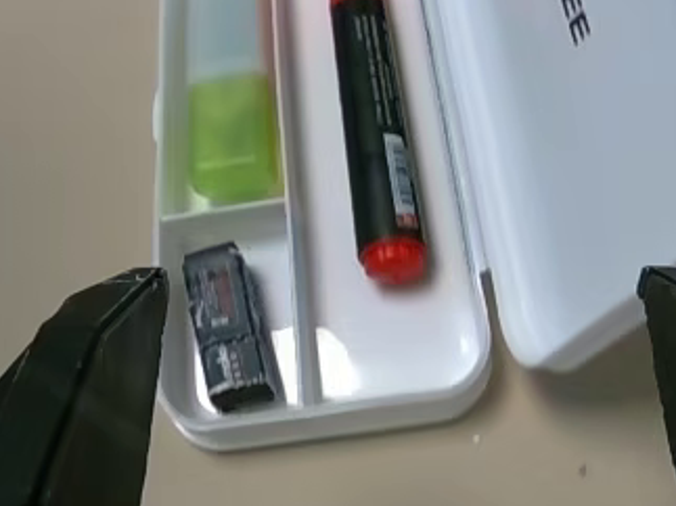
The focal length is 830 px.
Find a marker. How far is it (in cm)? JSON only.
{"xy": [386, 208], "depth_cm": 21.8}
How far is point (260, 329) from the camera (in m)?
0.22
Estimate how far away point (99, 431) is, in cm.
9.2
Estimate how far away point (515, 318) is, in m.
0.20
